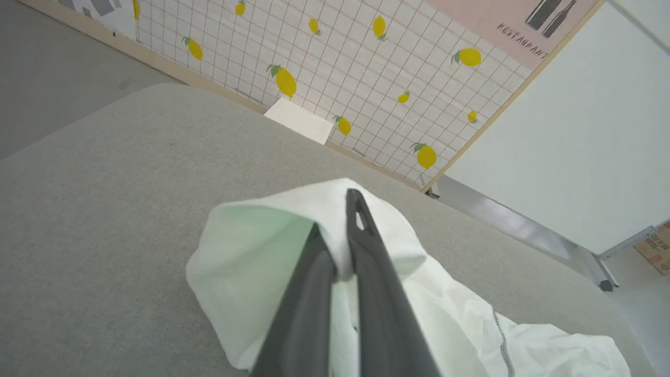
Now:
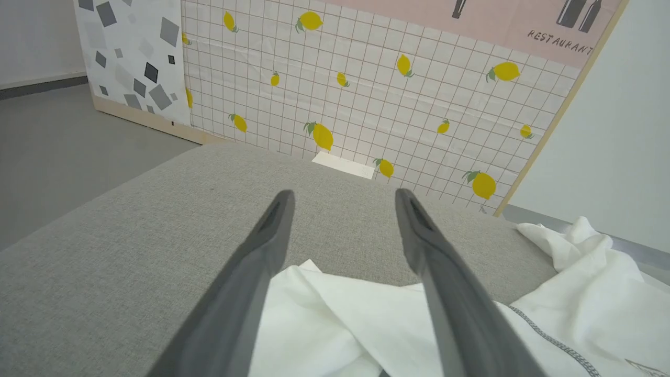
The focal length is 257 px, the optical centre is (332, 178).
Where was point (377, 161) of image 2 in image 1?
[336, 118]
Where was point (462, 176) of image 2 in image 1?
[410, 146]
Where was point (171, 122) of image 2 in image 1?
[113, 33]
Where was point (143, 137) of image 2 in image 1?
[78, 46]
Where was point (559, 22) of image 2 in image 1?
[527, 21]
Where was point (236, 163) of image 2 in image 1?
[196, 114]
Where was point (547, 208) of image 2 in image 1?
[472, 183]
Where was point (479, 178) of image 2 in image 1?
[424, 150]
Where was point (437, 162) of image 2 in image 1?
[391, 129]
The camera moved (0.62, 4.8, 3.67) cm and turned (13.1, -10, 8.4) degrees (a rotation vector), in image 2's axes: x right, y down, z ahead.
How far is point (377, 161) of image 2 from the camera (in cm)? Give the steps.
Match in image 1: (336, 118)
Lens distortion: small
Without the rotation = (336, 118) rotated by (-13.1, 10, -8.4) degrees = (376, 174)
Disparity in y = 174 - 161 = 13 px
Pixels from centre = 174 - 178 = -4 px
Depth = (focal length * move down - pixels from centre * move ahead) / disparity = (257 * 4.8 - (-4) * 3.67) / 13 = (1233.6 - (-14.68)) / 13 = 1248.28 / 13 = 96.0 cm
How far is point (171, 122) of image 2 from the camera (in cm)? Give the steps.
Match in image 1: (113, 33)
Lens distortion: too large to triangulate
Estimated depth: about 110.8 cm
